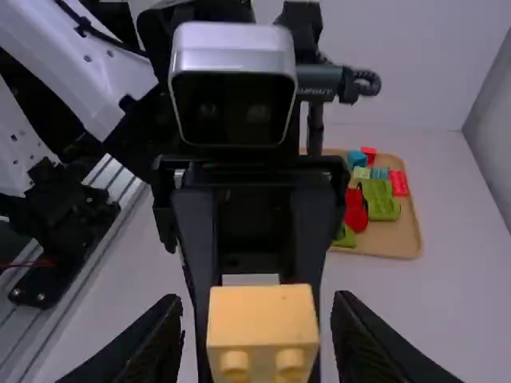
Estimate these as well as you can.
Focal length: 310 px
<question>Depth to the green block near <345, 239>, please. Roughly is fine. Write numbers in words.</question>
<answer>fifty-one centimetres</answer>
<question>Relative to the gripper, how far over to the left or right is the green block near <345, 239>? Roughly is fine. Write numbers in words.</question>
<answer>right fourteen centimetres</answer>
